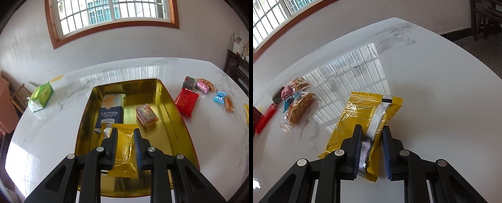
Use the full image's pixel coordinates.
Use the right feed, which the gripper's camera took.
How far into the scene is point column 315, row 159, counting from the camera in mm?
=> 141 mm from the camera.
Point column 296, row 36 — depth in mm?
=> Point column 296, row 36 sits about 860 mm away.
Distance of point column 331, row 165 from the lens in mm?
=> Approximately 63 mm.
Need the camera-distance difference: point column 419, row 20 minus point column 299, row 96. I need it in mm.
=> 846 mm behind.
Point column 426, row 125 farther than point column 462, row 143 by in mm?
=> About 29 mm.
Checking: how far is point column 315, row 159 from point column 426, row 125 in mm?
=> Straight line: 149 mm.
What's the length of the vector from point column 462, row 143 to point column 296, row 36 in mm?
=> Estimated: 1297 mm.
